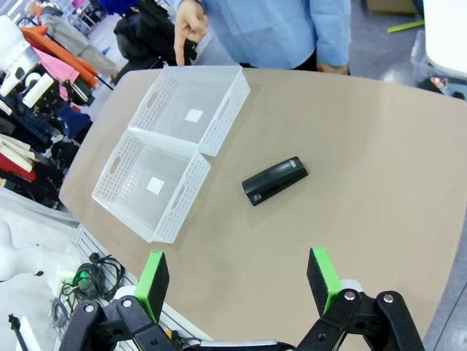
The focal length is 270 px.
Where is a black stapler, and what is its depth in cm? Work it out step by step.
Position in the image: (275, 180)
Edge pixels: (247, 194), (302, 163)
Size in the image = √((302 - 247)² + (194 - 163)²) = 63 px
True size ≈ 11.1 cm
Distance from the camera = focal length × true size / size in the image = 270 × 11.1 / 63 = 47.6 cm
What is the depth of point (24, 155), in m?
1.523
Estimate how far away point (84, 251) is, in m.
0.917
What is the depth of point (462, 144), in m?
0.344
